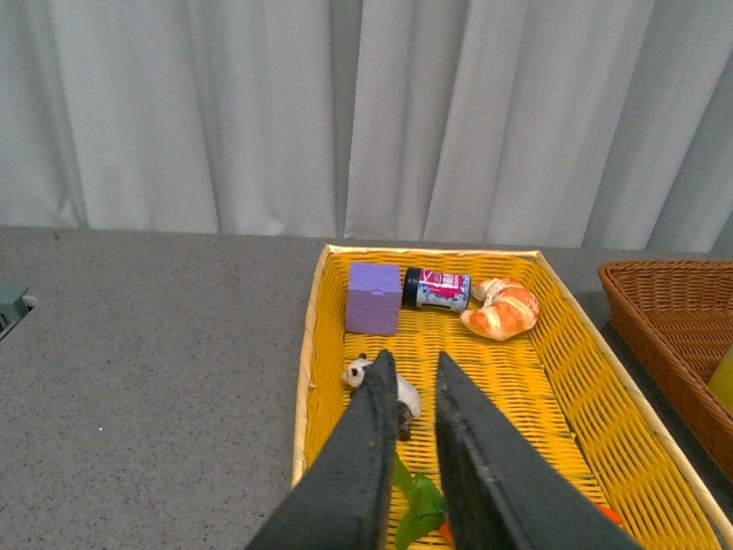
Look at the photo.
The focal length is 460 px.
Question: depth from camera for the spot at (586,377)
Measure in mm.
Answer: Looks like 437 mm.

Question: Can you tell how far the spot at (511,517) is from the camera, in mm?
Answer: 60 mm from the camera.

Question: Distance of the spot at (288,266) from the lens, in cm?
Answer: Close to 65.0 cm.

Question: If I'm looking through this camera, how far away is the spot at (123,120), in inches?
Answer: I'd say 24.3 in.

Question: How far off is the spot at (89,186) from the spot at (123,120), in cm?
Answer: It's about 12.5 cm.

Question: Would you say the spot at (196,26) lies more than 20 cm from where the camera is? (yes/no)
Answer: yes

